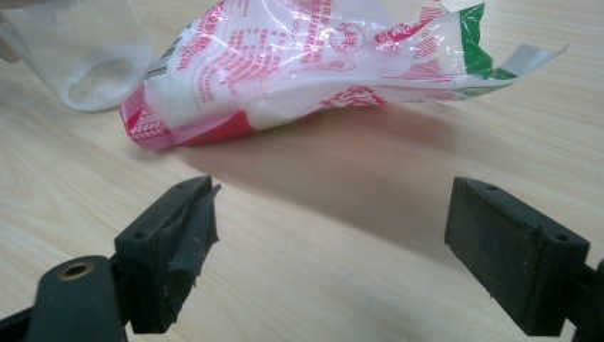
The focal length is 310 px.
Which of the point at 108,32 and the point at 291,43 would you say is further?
the point at 108,32

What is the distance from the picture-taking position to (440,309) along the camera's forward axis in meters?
0.13

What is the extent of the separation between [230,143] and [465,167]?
14.0 cm

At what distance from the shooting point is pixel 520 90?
0.678ft

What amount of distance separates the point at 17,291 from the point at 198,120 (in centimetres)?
12.0

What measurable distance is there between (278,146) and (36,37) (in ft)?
0.57

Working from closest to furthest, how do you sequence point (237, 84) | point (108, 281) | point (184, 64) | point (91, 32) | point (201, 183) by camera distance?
point (108, 281) → point (201, 183) → point (237, 84) → point (184, 64) → point (91, 32)

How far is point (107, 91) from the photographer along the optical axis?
0.777 ft

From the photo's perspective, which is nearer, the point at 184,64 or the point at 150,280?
the point at 150,280

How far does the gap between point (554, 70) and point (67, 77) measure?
0.35 metres

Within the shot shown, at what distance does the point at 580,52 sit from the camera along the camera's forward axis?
0.746ft

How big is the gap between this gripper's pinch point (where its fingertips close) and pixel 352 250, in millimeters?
51

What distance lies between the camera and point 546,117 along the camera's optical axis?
0.625 feet

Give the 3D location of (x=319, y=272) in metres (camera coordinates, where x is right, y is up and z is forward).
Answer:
(0.009, -0.047, 0.144)

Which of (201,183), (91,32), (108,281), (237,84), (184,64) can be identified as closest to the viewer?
(108,281)

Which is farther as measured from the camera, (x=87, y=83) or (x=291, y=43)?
(x=87, y=83)

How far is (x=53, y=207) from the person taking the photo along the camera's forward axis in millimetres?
178

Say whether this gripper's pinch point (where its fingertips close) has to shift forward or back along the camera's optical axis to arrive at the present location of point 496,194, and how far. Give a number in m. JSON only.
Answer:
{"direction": "back", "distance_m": 0.031}

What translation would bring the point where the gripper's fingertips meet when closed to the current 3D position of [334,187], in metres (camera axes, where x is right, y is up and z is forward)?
(0.009, -0.003, 0.059)

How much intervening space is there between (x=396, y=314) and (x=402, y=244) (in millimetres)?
32

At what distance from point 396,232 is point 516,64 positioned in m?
0.09

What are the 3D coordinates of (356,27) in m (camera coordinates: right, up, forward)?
(0.030, 0.079, 0.170)

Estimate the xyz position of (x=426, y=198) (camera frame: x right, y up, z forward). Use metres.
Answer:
(0.066, -0.015, 0.163)

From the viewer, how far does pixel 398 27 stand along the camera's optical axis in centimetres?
16.1

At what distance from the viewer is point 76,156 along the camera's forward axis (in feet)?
0.66

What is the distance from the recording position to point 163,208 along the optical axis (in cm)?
7.5

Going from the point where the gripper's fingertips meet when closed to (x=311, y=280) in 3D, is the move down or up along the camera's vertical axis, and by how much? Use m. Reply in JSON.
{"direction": "down", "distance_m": 0.044}
